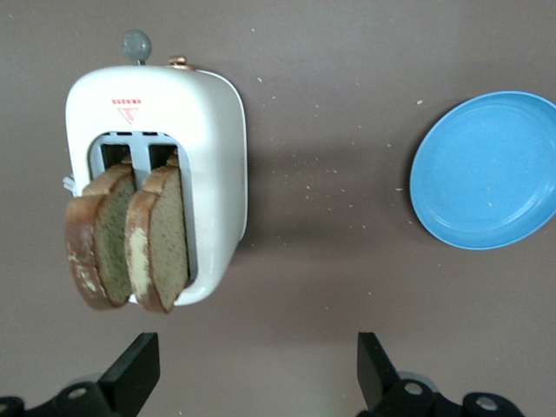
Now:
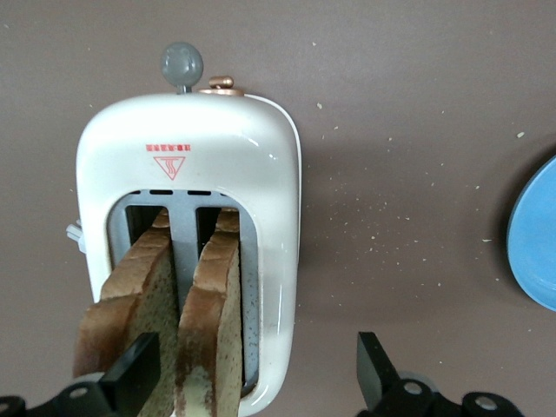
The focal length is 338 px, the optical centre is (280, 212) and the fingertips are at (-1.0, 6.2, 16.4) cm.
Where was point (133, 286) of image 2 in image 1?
[102, 189]
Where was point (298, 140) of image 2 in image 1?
[242, 106]
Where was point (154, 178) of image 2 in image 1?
[118, 123]
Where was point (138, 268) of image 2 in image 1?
[107, 180]
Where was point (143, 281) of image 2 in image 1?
[110, 187]
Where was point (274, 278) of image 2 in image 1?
[203, 194]
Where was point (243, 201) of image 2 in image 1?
[179, 139]
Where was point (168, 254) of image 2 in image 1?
[131, 178]
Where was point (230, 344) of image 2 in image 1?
[168, 231]
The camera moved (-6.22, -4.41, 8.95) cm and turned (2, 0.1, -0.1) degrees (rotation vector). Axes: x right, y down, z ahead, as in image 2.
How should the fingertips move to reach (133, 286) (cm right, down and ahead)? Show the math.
Same point in image 1: (102, 189)
Lens distortion: small
Without the rotation = (102, 189) rotated by (-2, -0.1, 0.1) degrees = (102, 201)
Parallax in y = 201 - 286 = -85 px
Pixels from centre = 201 - 212 = -11 px
Depth = (focal length * move down - pixels from centre * move ahead) / parallax = (338 * (-4.41) - (-11) * 8.95) / (-85) = (-1490.58 - (-98.45)) / (-85) = -1392.13 / (-85) = 16.4 cm
Right of the camera = (x - centre x) * depth / focal length = (133 - 280) * 16.4 / 338 = -7.1 cm
Down from the camera = (y - centre y) * depth / focal length = (286 - 212) * 16.4 / 338 = 3.6 cm
Offset = (right, down, depth) - fingertips = (-7.1, 3.6, 16.4) - (-1.0, 6.2, 16.4) = (-6.1, -2.6, 0.0) cm
Would the fingertips close on that exact spot? no
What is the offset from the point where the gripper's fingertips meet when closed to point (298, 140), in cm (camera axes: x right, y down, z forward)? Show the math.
Same point in image 1: (242, 106)
Lens distortion: small
Without the rotation = (242, 106) rotated by (-2, -0.1, 0.1) degrees = (242, 119)
Parallax in x = 242 - 298 = -56 px
Pixels from centre = 242 - 280 = -38 px
Depth = (focal length * move right - pixels from centre * move ahead) / parallax = (338 * (-6.22) - (-38) * 8.95) / (-56) = (-2102.36 - (-340.1)) / (-56) = -1762.26 / (-56) = 31.5 cm
Right of the camera = (x - centre x) * depth / focal length = (298 - 280) * 31.5 / 338 = 1.7 cm
Down from the camera = (y - centre y) * depth / focal length = (140 - 212) * 31.5 / 338 = -6.7 cm
Offset = (right, down, depth) - fingertips = (1.7, -6.7, 31.5) - (-1.0, 6.2, 16.4) = (2.7, -12.9, 15.1) cm
Would the fingertips close on that exact spot? no
